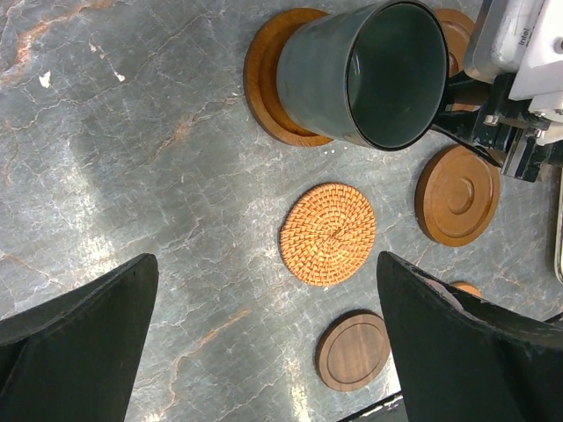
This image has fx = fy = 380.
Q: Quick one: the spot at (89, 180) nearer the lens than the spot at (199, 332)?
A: Yep
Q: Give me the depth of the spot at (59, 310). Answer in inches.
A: 3.4
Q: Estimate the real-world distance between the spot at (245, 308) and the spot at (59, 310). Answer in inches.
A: 10.5
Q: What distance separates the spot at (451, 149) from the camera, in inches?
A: 15.3
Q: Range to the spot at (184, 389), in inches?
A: 13.2
